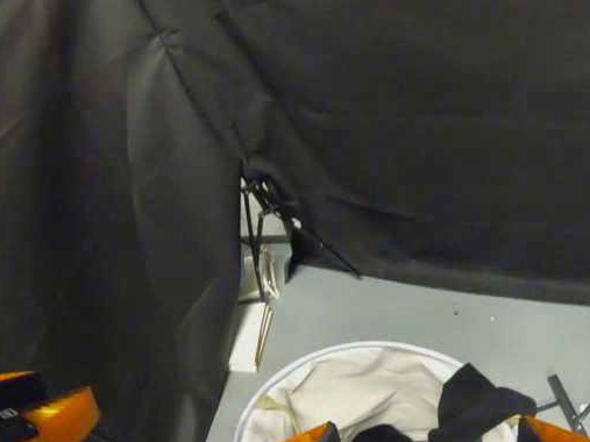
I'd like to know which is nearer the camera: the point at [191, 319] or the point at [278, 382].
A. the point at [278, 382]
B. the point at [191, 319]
A. the point at [278, 382]
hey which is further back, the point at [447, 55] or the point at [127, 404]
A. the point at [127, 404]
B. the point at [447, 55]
A. the point at [127, 404]
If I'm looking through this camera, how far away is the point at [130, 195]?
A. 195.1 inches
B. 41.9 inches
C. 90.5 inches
B. 41.9 inches
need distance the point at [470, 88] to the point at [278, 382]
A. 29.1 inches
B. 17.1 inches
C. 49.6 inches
A. 29.1 inches
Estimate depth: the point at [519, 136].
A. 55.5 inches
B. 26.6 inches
B. 26.6 inches
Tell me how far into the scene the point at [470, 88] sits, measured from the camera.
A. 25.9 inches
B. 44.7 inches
A. 25.9 inches
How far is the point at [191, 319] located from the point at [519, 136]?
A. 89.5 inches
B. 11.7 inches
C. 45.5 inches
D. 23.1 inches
C. 45.5 inches
